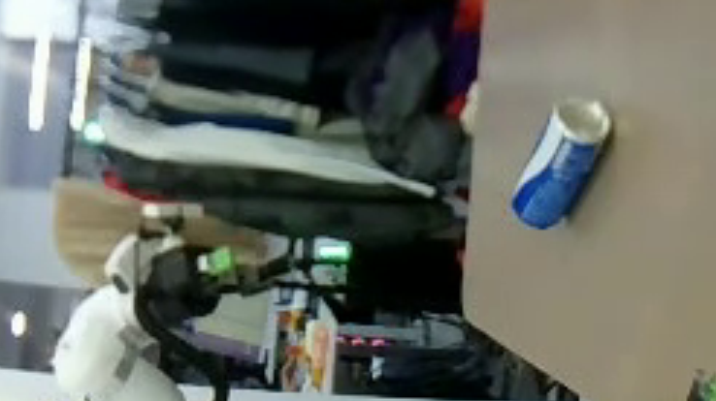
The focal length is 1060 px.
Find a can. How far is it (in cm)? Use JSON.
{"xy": [571, 146], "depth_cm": 86.1}
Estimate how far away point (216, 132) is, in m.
1.979
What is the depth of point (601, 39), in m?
0.897
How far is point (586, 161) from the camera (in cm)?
87.3
